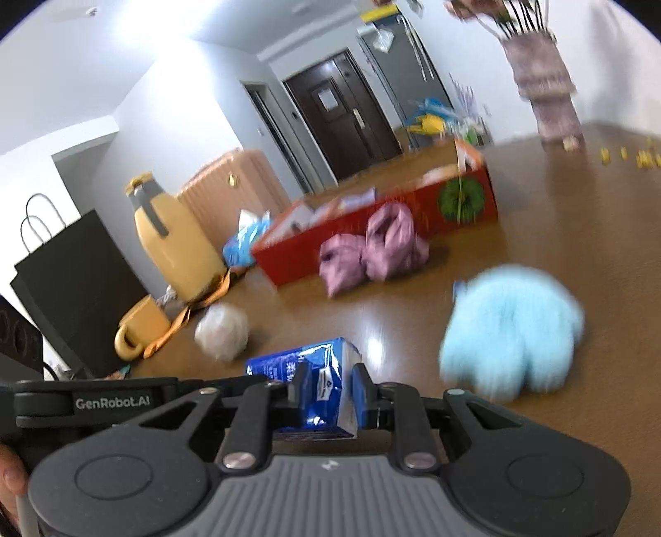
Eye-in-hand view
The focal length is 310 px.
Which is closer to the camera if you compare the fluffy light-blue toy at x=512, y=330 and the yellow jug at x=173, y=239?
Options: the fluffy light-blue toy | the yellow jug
the fluffy light-blue toy

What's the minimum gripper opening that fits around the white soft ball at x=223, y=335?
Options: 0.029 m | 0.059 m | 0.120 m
0.059 m

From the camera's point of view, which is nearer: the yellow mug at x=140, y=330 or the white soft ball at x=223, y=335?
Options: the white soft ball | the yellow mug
the white soft ball

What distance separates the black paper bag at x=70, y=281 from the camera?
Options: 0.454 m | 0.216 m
0.454 m

